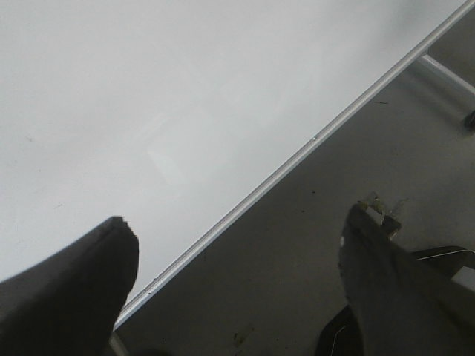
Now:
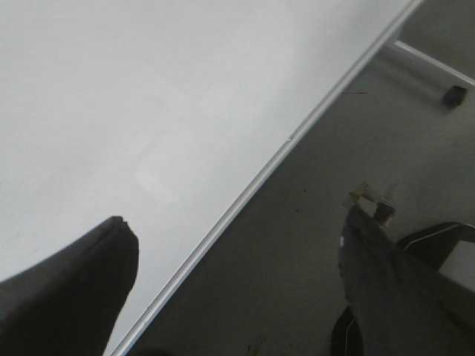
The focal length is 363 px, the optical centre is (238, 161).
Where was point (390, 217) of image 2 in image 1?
[395, 232]
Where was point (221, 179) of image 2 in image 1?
[238, 171]
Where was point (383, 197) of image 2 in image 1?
[391, 211]
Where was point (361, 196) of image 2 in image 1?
[369, 207]
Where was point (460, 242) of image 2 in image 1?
[464, 267]
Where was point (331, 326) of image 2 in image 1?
[320, 331]
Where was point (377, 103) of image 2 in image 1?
[399, 116]
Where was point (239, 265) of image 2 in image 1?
[237, 257]
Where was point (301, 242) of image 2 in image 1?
[302, 243]
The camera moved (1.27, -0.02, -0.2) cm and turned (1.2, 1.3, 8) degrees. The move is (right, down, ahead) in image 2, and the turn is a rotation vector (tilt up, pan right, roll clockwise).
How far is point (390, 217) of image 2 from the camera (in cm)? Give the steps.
Same point in image 1: (395, 232)
Lens distortion: small
With the camera's turn undone = (395, 232) rotated by (-1.2, -1.3, -8) degrees = (395, 217)
Parallax in x = 395 − 390 = 5 px, too small to triangulate
Depth ≈ 106.4 cm
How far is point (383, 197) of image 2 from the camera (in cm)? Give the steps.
Same point in image 1: (391, 211)
Lens distortion: small
With the camera's turn undone = (391, 211) rotated by (-1.2, -1.3, -8) degrees = (388, 197)
Parallax in x = 388 − 383 = 5 px, too small to triangulate
Depth ≈ 108.9 cm
